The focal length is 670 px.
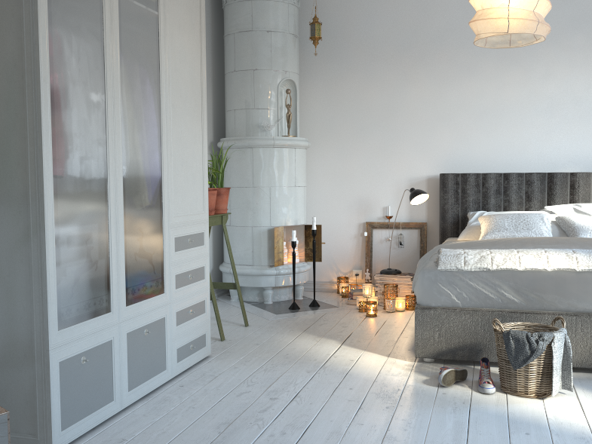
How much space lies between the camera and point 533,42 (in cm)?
292

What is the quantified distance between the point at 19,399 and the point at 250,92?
11.1 ft

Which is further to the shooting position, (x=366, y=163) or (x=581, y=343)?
(x=366, y=163)

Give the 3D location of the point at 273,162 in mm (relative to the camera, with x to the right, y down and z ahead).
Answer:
(-179, -473, 5316)

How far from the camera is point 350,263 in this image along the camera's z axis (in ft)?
19.5

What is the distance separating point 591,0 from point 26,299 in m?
4.79

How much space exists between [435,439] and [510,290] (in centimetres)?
115

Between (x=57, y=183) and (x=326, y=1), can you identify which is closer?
(x=57, y=183)

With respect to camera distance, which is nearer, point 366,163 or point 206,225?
point 206,225

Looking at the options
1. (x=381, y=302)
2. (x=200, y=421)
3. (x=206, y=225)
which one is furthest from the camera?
(x=381, y=302)

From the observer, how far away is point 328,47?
5862mm

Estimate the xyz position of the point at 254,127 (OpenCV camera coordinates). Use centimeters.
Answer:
(-33, -76, 534)

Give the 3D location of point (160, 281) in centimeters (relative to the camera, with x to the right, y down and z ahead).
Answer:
(-72, 32, 356)

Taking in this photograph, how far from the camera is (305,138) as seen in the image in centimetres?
551

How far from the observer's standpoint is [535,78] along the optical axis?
17.7ft

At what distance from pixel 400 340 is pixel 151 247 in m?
1.64

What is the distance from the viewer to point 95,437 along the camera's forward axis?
2639 mm

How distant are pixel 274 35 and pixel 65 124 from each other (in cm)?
246

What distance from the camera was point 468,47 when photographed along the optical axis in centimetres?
553

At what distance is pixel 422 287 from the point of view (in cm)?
359

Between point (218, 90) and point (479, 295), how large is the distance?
3.20 m

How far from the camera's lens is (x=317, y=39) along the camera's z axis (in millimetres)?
5552

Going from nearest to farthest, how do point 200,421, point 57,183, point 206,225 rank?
1. point 200,421
2. point 57,183
3. point 206,225
